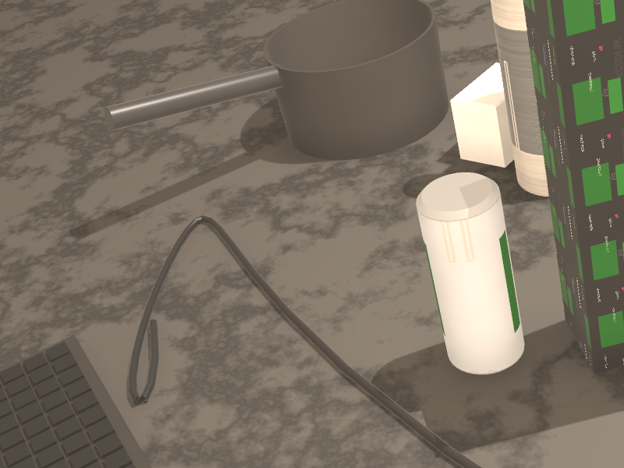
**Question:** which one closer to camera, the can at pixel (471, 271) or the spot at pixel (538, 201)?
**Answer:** The can at pixel (471, 271).

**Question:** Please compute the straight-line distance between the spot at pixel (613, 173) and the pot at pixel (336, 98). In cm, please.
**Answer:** 40.0 centimetres.

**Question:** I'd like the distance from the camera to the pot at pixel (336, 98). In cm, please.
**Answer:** 97.8 centimetres.

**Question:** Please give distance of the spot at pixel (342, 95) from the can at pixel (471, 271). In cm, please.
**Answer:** 34.6 centimetres.

